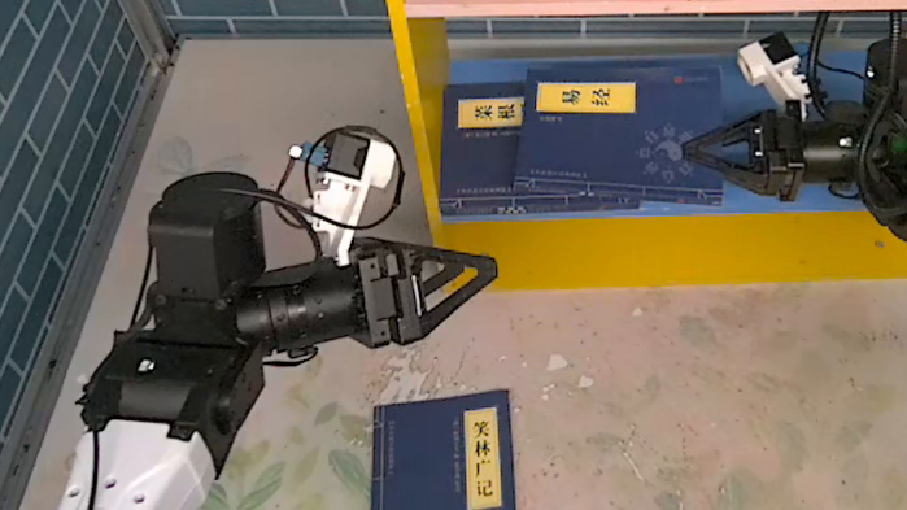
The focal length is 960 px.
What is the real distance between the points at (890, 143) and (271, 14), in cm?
83.4
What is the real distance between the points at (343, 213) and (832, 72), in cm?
48.9
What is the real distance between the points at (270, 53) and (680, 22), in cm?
54.8
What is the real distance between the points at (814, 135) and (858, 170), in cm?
5.7
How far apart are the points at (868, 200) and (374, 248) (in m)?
0.393
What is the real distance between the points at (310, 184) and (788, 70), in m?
0.451
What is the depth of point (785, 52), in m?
0.885
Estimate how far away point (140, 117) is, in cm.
123.5
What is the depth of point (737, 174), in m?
0.846
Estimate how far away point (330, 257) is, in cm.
65.5
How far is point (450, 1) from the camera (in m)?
0.700
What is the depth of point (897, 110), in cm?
78.9
